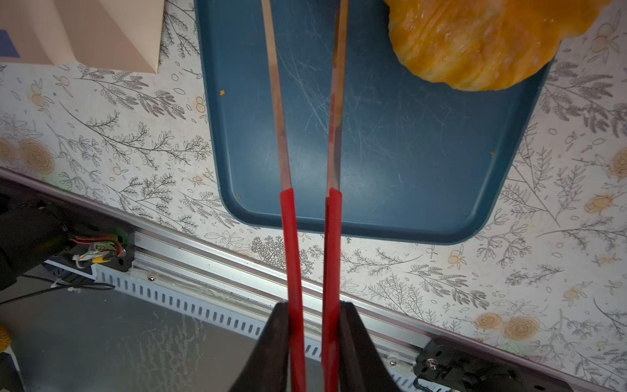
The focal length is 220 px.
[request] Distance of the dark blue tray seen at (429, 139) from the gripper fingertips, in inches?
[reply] 7.1
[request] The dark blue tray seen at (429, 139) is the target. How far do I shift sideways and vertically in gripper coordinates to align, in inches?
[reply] right 4.3 and up 1.6
